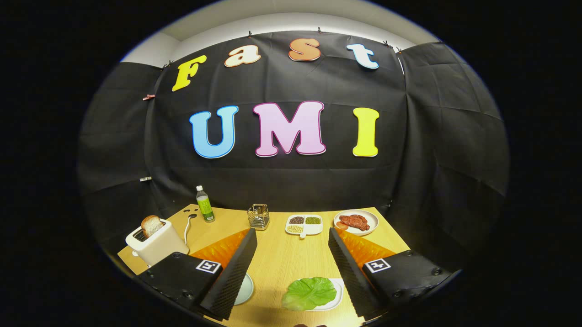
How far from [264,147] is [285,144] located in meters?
0.11

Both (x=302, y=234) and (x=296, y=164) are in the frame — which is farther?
(x=296, y=164)

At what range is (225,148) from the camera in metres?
0.76

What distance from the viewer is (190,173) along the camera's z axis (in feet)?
2.62

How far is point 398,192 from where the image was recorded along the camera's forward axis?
2.523 ft

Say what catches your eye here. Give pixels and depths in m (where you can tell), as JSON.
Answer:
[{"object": "pale round plate", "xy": [246, 290]}, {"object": "cream toaster", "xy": [159, 248]}, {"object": "small white tray", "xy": [339, 293]}, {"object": "green lettuce leaf", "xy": [309, 292]}, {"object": "small metal rack", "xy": [258, 216], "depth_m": 0.590}, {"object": "green bottle", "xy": [205, 204], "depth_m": 0.607}]

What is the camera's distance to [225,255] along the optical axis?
8.4 centimetres

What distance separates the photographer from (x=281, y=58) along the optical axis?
651 millimetres

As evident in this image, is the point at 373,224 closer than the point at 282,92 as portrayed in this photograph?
Yes

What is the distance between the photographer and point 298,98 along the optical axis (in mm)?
695

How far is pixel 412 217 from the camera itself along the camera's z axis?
0.66 meters

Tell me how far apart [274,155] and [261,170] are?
0.11 meters

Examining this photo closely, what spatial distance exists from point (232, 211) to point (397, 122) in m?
1.14

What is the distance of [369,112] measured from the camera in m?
0.70

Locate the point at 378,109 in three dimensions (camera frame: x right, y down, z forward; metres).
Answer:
(0.490, -0.358, 0.691)

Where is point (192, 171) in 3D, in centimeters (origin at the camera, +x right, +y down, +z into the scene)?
(-61.7, 4.7, 79.6)

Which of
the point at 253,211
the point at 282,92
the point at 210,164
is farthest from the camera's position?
the point at 210,164

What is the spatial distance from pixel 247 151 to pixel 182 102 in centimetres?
62.7
